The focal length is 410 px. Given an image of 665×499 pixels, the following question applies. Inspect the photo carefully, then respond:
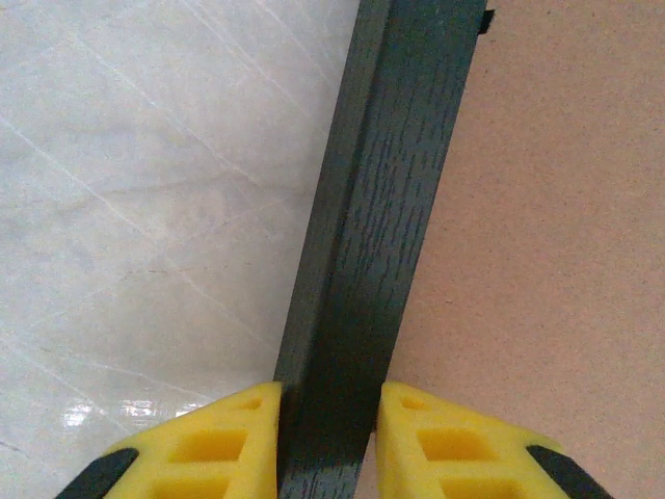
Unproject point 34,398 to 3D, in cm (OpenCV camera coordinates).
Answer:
(-6.7, 3.4, 9.3)

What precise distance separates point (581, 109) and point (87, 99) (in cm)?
12.5

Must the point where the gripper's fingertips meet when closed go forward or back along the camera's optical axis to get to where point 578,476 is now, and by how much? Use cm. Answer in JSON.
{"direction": "back", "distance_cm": 3.7}

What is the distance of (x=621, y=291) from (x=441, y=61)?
10.4 centimetres

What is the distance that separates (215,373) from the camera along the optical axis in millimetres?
102

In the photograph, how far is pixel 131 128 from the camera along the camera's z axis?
0.09 m

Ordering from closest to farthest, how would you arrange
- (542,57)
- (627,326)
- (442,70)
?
(442,70) → (542,57) → (627,326)

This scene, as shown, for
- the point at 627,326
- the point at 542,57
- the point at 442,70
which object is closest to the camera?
the point at 442,70

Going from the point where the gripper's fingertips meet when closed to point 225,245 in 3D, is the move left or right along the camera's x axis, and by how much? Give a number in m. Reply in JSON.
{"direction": "left", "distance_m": 0.024}

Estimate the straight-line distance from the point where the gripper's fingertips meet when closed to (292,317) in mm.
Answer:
22

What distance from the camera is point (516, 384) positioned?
0.12 meters

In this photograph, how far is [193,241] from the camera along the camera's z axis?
0.10 m

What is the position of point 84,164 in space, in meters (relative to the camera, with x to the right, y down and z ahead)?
(-0.052, -0.018, 0.086)

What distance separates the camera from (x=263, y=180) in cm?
9.5

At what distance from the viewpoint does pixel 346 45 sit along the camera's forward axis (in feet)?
0.31

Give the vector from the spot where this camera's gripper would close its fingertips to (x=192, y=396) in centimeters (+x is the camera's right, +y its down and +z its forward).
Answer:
(-3.4, 0.1, 0.9)

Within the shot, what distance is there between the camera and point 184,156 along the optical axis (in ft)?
0.30

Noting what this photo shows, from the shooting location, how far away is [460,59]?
77mm

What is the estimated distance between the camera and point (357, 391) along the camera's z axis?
84 mm

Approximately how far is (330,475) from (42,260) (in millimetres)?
78

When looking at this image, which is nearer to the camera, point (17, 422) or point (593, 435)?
point (17, 422)

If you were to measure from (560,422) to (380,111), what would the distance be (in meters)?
0.12

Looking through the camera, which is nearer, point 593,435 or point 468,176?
point 468,176

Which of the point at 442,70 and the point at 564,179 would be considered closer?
the point at 442,70

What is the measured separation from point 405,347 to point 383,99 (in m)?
0.07

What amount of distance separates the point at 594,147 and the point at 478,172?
39 mm

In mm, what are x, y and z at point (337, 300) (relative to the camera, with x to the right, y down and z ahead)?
(2, 9, 78)
